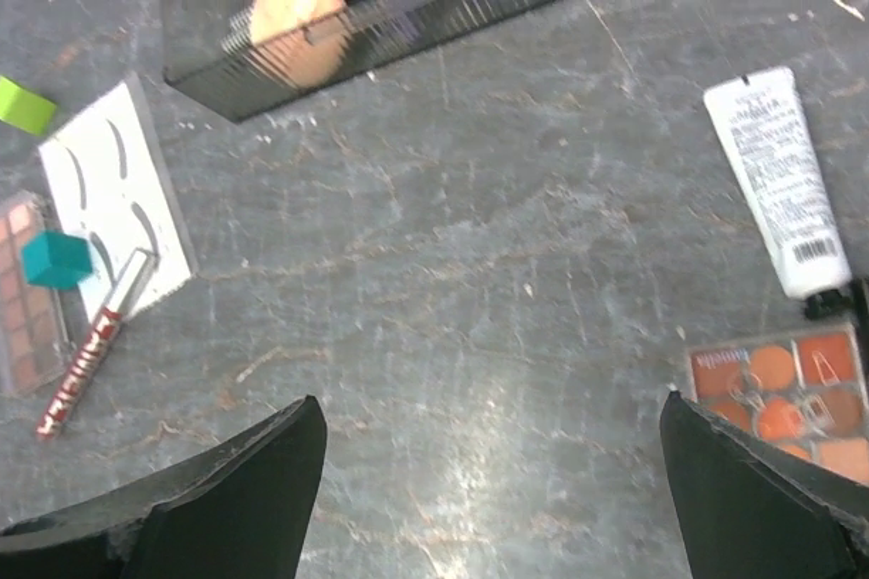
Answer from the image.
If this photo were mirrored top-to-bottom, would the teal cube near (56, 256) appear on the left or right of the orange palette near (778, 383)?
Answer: left
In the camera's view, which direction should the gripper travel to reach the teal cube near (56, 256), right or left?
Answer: left
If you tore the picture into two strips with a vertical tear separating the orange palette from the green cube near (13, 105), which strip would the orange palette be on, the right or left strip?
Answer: right
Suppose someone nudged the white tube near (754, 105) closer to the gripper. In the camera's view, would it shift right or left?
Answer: left
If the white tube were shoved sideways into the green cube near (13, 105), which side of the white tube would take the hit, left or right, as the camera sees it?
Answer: left
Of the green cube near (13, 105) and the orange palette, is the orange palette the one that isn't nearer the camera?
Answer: no
